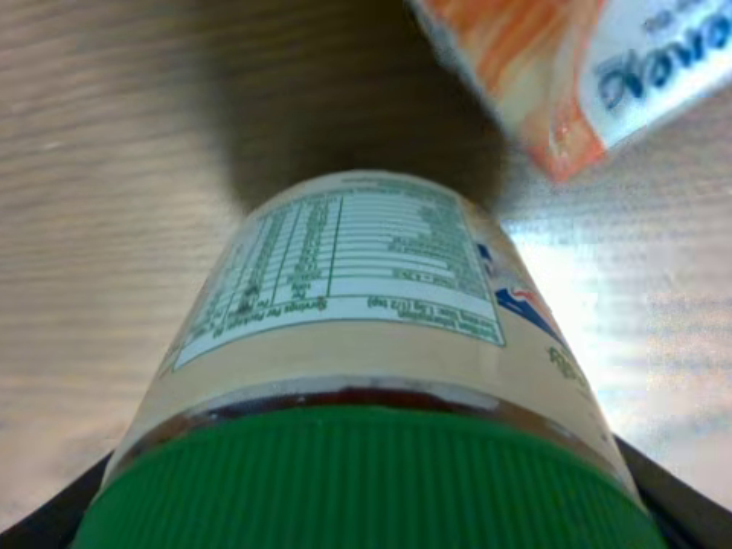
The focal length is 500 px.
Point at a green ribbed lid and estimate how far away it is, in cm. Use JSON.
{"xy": [331, 475], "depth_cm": 4.5}
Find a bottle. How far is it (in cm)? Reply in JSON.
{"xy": [369, 414], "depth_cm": 5.0}
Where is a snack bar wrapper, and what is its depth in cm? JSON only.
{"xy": [583, 67], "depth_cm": 6.9}
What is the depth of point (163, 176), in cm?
12.4
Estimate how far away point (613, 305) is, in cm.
12.7
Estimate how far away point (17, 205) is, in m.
0.134
